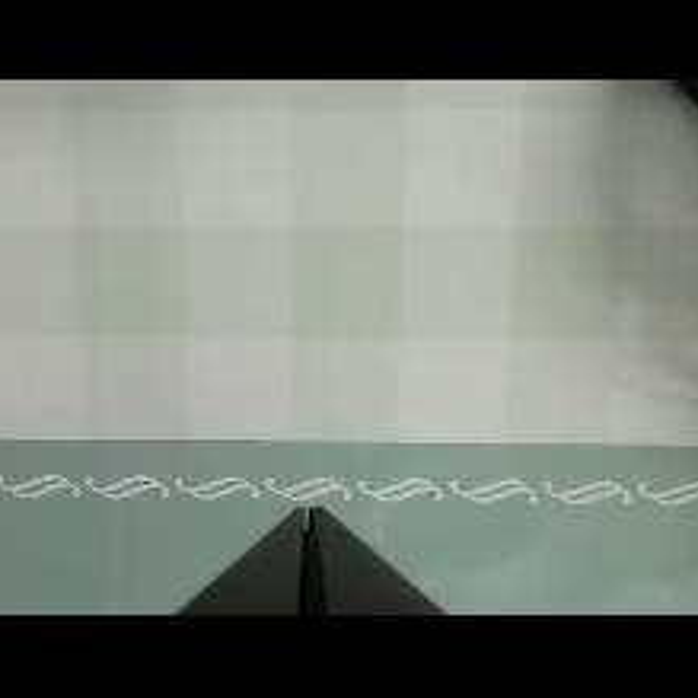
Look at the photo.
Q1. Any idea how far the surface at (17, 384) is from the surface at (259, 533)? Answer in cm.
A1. Approximately 11.3 cm

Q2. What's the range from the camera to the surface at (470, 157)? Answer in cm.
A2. Approximately 27.6 cm

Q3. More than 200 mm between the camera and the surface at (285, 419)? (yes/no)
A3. Yes

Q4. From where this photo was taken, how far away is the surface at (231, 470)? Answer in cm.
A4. Approximately 28.8 cm

